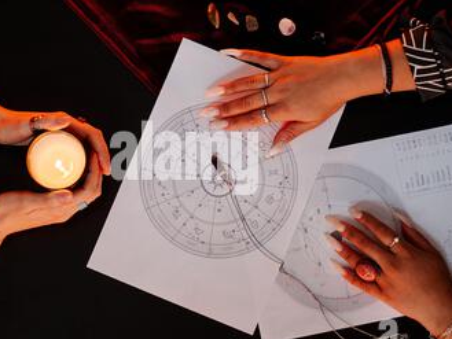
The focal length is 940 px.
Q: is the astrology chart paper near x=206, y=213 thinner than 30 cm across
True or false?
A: True.
